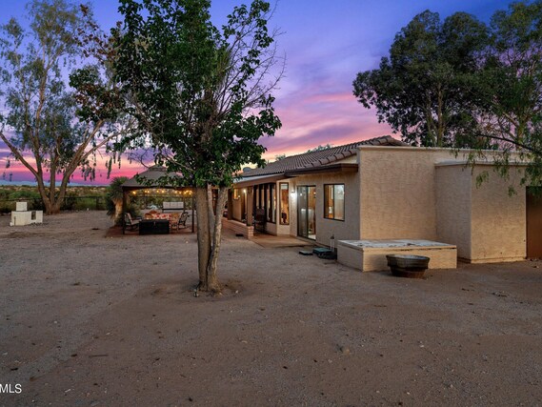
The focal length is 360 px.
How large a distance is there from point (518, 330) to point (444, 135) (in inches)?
952

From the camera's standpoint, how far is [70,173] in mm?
29572

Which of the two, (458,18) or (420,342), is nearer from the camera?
(420,342)

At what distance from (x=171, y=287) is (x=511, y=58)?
80.9 feet

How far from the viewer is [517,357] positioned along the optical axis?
4.12m

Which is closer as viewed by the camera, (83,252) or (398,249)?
(398,249)

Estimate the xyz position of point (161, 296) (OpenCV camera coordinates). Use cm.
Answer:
(-196, 167, 642)

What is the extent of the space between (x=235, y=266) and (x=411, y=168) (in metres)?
6.15

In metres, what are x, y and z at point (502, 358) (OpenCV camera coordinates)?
(2.54, 1.71, 4.09)

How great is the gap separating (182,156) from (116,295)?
2784 millimetres

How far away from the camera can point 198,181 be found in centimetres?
621

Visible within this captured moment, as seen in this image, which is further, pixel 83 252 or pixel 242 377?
pixel 83 252

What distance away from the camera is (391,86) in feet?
81.6

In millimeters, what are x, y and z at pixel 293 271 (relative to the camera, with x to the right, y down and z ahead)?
(541, 1621, 8705)

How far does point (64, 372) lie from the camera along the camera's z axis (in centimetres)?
359

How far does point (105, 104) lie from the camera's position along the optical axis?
6.37 m

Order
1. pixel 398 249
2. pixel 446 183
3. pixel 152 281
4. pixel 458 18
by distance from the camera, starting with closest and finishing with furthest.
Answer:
pixel 152 281 < pixel 398 249 < pixel 446 183 < pixel 458 18

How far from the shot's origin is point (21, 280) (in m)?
7.55

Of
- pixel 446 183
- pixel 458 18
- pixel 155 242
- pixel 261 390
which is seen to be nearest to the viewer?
pixel 261 390

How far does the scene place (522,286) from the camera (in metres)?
7.51

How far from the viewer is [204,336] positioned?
4589mm

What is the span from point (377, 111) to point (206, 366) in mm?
27310

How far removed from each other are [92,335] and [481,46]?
89.4ft
